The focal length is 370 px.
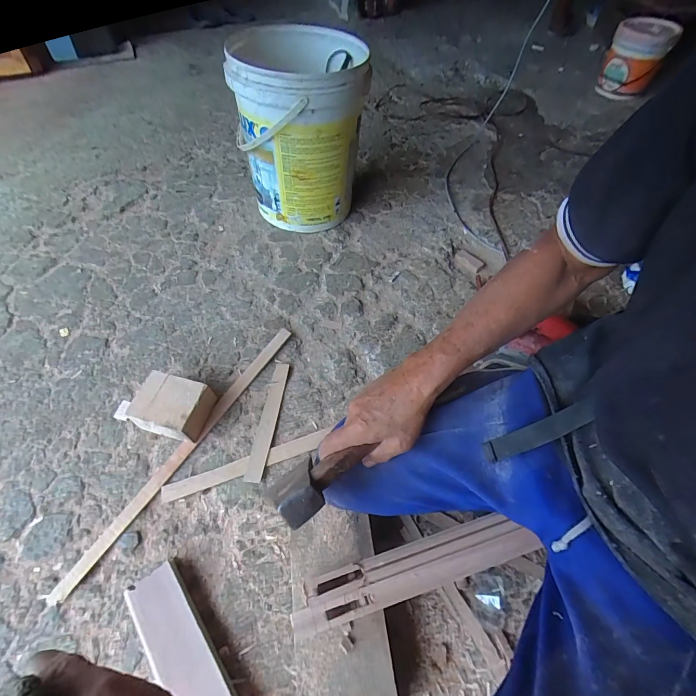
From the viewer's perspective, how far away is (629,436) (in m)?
0.304

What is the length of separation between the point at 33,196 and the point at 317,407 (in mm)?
1042

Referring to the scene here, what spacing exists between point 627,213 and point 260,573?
24.70 inches

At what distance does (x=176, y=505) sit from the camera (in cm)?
60.8

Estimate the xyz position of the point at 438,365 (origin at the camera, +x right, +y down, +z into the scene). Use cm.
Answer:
(9.7, 1.9, 39.1)

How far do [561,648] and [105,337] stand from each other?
2.918 feet

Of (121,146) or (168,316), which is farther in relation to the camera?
(121,146)

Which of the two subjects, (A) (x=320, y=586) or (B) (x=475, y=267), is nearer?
(A) (x=320, y=586)

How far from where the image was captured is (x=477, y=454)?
1.367 feet

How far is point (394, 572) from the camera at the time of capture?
0.438m

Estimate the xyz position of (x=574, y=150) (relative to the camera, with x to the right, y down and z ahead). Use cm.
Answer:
(74.7, -65.2, 120.8)

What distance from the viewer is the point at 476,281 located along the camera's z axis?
883 millimetres

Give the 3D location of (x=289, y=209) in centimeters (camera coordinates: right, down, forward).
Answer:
(-14.5, -34.4, 90.7)

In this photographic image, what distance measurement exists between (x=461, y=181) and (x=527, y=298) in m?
0.866

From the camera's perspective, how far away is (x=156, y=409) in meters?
0.623

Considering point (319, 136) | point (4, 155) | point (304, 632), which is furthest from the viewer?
point (4, 155)

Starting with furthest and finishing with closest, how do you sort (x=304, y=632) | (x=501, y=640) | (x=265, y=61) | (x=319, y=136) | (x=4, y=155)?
1. (x=4, y=155)
2. (x=319, y=136)
3. (x=265, y=61)
4. (x=501, y=640)
5. (x=304, y=632)

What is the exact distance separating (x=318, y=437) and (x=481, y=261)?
0.606 m

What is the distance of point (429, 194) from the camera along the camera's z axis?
3.491 ft

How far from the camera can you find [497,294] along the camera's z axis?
1.300 feet

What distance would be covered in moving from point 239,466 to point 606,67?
6.167 ft

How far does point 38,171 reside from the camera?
42.59 inches
